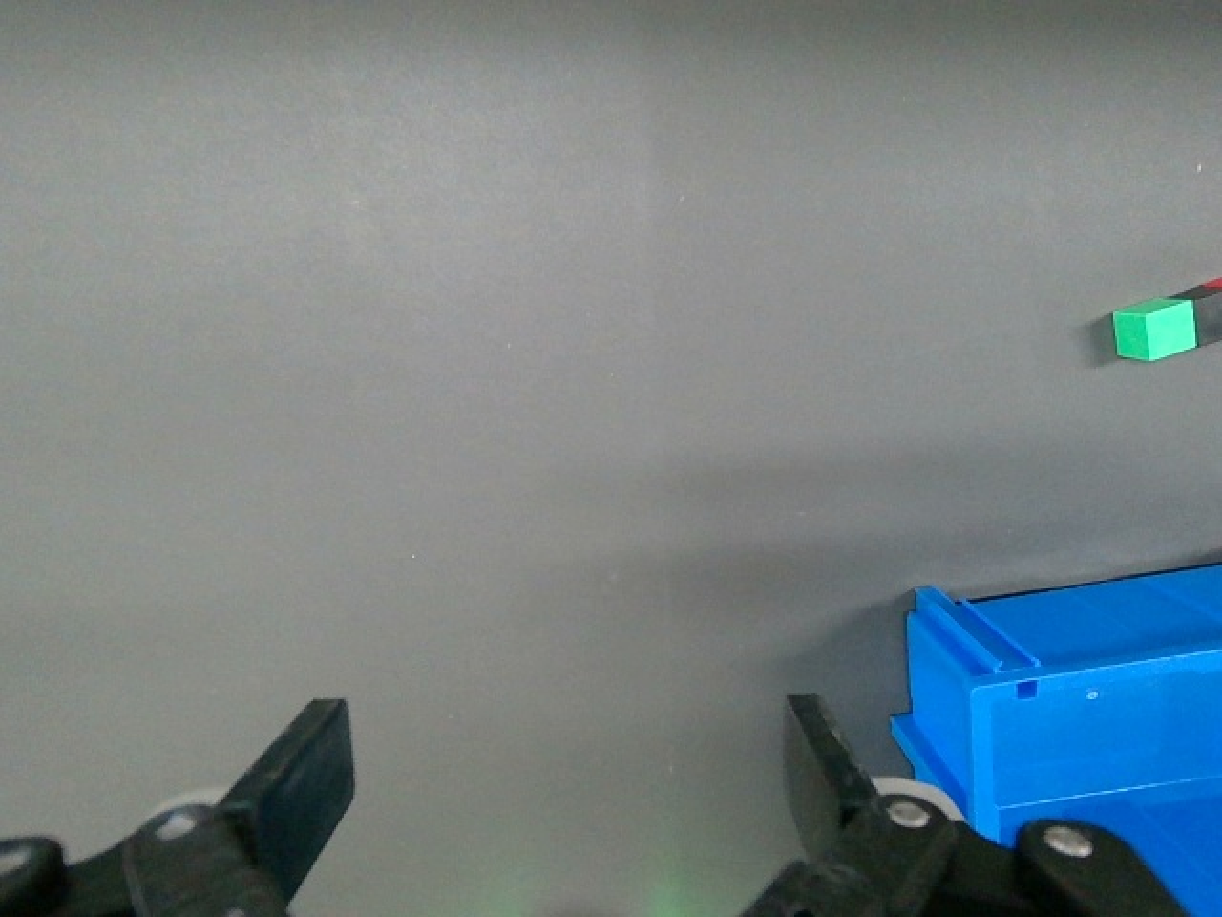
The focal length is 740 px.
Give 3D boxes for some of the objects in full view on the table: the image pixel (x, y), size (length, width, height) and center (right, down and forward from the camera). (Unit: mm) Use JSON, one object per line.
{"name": "green block", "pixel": [1156, 329], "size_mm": [41, 40, 31], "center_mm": [404, -97, 545]}

